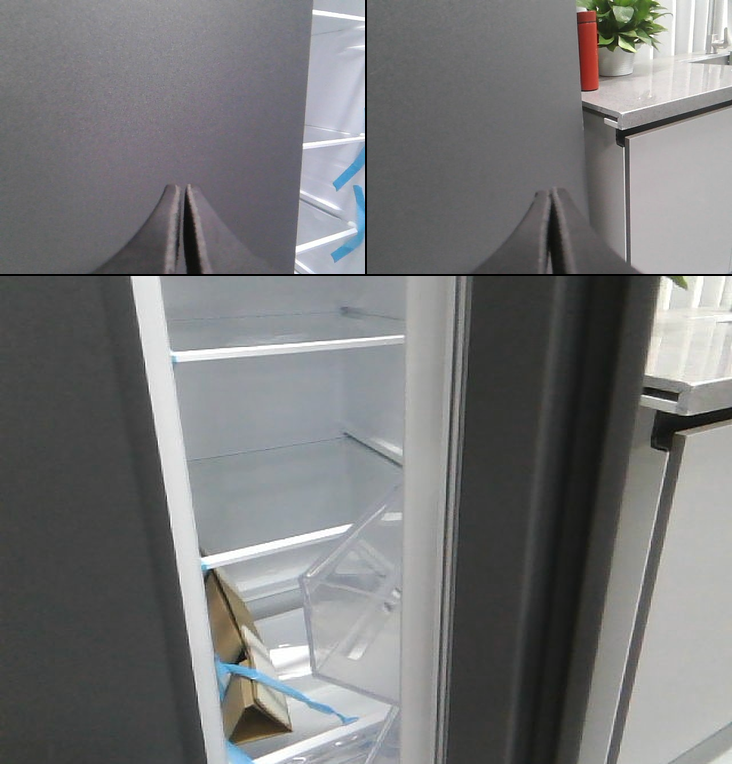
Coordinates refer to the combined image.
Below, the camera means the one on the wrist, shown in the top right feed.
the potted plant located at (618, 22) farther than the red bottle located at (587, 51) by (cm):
13.4
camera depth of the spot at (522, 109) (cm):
51.6
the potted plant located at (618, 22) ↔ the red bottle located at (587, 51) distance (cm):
22.4
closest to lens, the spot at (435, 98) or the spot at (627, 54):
spot at (435, 98)
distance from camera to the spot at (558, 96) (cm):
56.0
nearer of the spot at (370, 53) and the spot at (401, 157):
spot at (370, 53)
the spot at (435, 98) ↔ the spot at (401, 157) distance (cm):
9.4
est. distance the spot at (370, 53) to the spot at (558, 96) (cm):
32.2
